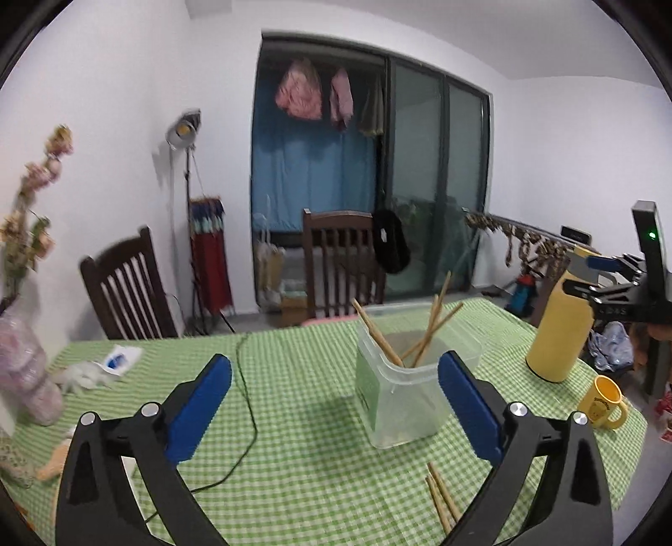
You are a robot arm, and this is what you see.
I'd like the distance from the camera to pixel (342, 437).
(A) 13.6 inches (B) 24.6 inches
A
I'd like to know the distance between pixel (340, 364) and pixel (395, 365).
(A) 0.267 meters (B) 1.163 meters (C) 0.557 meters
A
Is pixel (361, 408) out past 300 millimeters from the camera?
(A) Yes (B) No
A
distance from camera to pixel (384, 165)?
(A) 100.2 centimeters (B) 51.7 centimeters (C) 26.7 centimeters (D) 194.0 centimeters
D
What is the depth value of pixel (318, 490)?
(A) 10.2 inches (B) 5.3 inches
A
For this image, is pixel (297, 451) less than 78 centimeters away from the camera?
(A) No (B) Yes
B
